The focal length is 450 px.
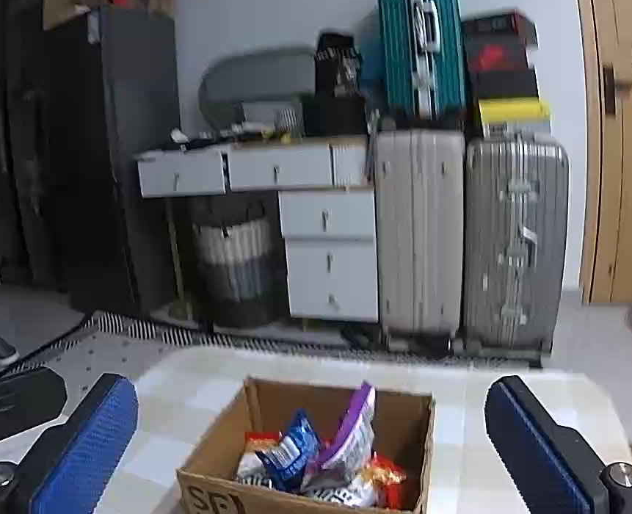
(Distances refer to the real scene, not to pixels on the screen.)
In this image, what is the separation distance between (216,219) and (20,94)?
1.598 meters

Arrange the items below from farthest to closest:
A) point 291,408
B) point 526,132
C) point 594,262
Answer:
point 594,262 > point 526,132 > point 291,408

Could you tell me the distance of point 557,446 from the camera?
0.077 metres

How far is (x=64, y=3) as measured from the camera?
2.137m

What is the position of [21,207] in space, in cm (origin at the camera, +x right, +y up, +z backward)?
(-187.7, 31.9, -243.0)

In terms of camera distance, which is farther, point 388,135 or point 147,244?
point 147,244

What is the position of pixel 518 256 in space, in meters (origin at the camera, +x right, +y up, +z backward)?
(0.791, 0.002, -1.642)

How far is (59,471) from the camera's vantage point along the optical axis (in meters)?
0.068

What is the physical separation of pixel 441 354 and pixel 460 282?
12.56 inches

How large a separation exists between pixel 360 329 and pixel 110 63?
1828 millimetres

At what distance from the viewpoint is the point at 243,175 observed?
184.6cm

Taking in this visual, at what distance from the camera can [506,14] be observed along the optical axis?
1604 millimetres

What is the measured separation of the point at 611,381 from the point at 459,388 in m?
1.215

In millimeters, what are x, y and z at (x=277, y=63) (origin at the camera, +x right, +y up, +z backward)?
(-205, 1031, -2250)

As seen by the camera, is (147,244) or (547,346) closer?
(547,346)

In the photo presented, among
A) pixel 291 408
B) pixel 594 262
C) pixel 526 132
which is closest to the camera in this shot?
pixel 291 408

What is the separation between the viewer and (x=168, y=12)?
2.380m

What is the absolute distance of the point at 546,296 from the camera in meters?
1.650

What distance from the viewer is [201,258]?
6.899 ft

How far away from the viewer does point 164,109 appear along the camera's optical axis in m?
2.429

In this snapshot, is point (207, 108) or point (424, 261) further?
point (207, 108)

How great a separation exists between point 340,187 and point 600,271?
1.499 metres

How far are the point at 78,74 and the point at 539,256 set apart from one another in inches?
93.90
